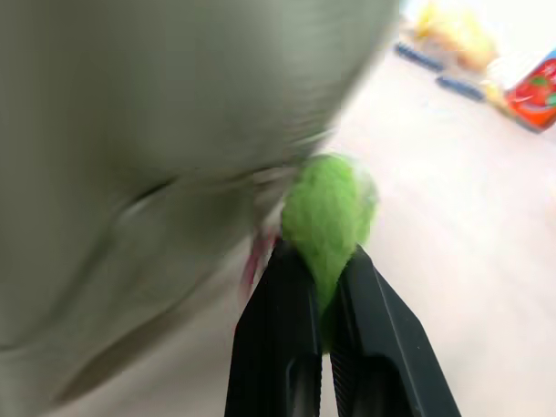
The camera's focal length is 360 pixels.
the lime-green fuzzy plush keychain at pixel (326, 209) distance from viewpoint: 7.6 centimeters
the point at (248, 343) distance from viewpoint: 6.4 centimeters
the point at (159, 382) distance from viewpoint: 10.8 centimeters
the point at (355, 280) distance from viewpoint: 6.9 centimeters
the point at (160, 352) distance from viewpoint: 11.2 centimeters
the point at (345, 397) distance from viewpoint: 6.9 centimeters
